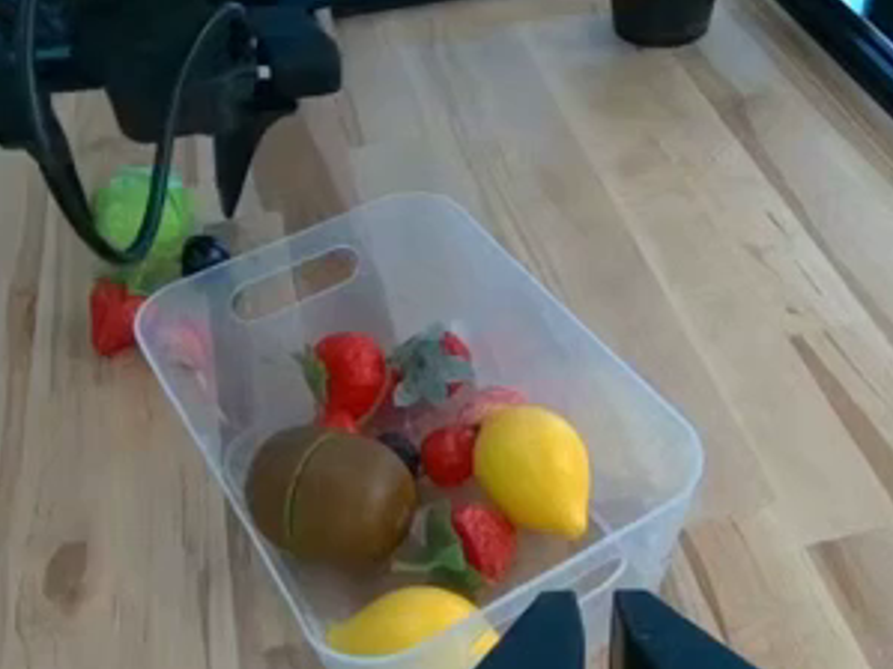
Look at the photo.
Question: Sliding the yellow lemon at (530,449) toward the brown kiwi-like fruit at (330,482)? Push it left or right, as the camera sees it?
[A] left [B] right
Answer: A

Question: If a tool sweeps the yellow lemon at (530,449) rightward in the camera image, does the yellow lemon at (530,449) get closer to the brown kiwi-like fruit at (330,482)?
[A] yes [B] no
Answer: B

